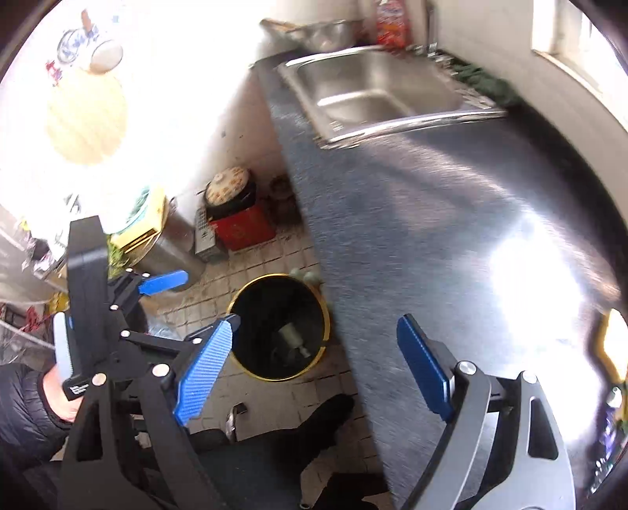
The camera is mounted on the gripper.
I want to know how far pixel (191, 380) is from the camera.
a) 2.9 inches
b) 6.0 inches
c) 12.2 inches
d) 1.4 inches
a)
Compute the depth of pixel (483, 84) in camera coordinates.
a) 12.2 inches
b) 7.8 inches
a)
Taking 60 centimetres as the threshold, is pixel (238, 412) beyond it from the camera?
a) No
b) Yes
b)
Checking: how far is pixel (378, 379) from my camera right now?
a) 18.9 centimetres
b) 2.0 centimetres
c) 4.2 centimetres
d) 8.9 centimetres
a)
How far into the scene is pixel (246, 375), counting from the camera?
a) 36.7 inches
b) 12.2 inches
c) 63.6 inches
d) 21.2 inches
a)
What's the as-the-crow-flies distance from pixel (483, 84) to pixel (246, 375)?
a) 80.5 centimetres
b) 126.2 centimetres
b)
